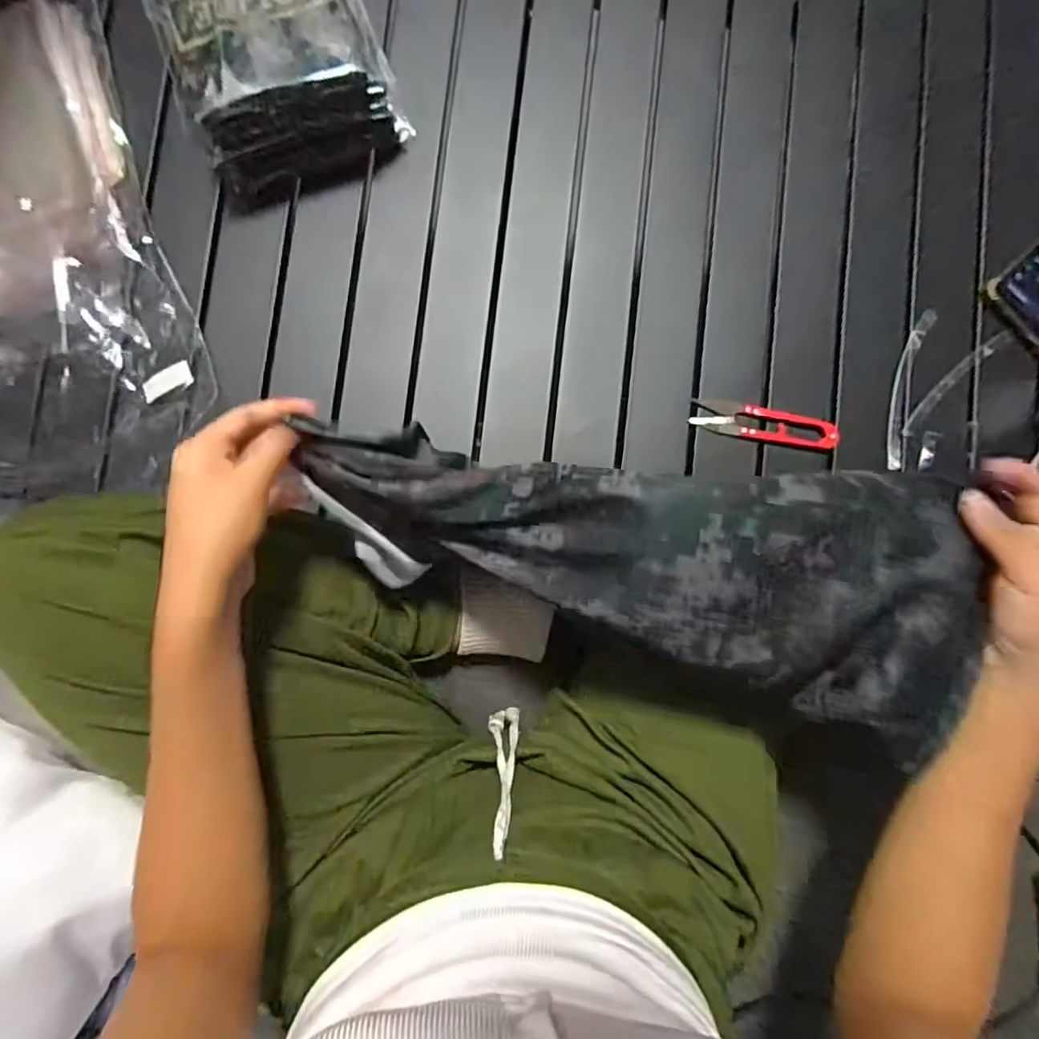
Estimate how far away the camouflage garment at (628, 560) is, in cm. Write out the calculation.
Edge pixels: (293, 422), (981, 667)
Physical size ≈ 44.5 cm
Size in the image = sqrt((981 - 293)^2 + (667 - 422)^2) = 730 px
Focal length ≈ 620 px
Distance = focal length * physical size / size in the image = 620 * 44.5 / 730 = 37.8 cm
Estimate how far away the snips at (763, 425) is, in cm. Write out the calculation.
Edge pixels: (696, 411), (839, 442)
Physical size ≈ 12.0 cm
Size in the image = sqrt((839 - 696)^2 + (442 - 411)^2) = 146 px
Distance = focal length * physical size / size in the image = 620 * 12.0 / 146 = 51.0 cm
